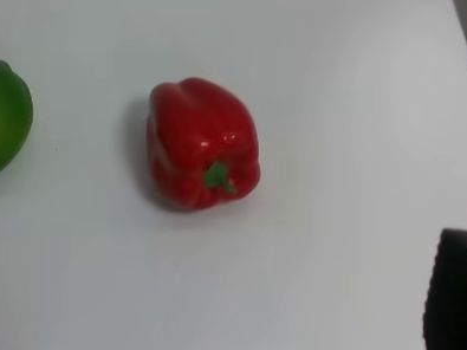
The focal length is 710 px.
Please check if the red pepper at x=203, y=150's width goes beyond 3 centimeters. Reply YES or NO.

YES

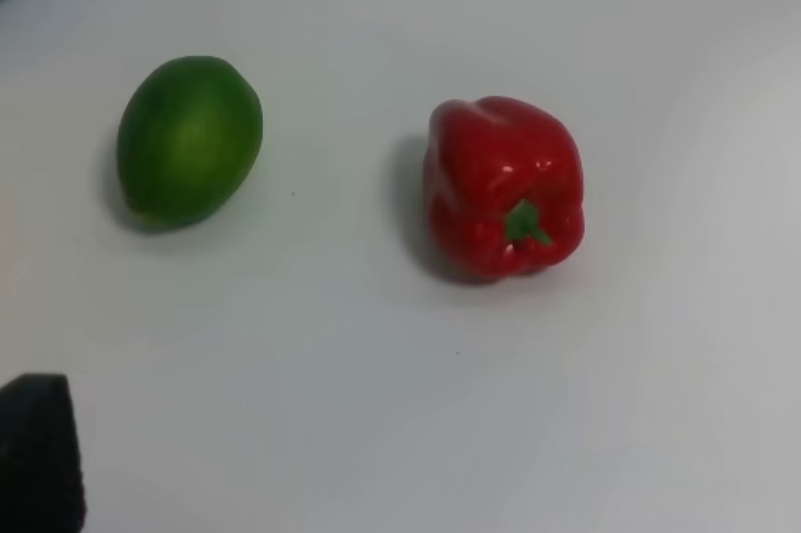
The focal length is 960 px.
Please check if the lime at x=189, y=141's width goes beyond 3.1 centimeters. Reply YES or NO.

YES

